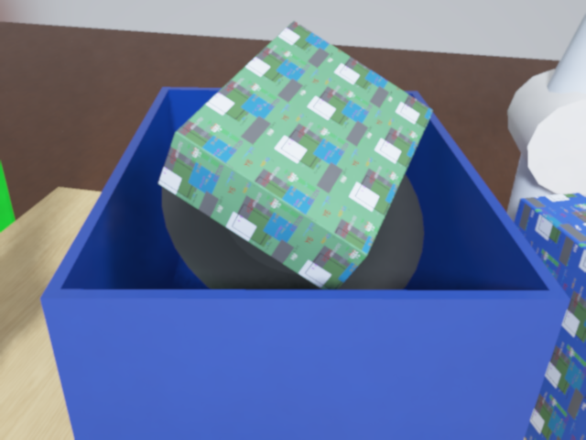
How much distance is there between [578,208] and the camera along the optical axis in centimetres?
46.8

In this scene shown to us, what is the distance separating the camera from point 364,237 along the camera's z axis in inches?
16.23

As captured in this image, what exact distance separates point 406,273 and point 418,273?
0.426 feet

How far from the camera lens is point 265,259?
493mm

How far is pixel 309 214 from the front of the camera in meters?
0.405

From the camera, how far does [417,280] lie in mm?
633

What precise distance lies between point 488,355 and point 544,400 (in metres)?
0.174

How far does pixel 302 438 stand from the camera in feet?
1.242

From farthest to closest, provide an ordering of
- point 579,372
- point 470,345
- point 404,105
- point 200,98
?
point 200,98
point 404,105
point 579,372
point 470,345

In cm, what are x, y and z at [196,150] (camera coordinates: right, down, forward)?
(-6.9, -4.9, 40.6)

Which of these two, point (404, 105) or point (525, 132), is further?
point (525, 132)

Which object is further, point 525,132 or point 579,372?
point 525,132

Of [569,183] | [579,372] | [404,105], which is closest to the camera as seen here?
[579,372]

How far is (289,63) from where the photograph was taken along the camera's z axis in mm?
506

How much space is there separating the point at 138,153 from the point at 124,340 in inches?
8.86

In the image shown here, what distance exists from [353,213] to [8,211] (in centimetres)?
126.0

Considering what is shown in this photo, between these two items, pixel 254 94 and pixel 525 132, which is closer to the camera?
pixel 254 94

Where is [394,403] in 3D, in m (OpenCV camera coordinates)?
(0.065, 0.118, 0.365)

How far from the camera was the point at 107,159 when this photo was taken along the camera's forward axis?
273.1 centimetres

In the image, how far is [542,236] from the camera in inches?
18.05

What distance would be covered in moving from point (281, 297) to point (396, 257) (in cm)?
22.0

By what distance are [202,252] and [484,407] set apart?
24.4cm

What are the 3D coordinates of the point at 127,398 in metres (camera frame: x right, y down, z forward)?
(-0.103, 0.111, 0.355)
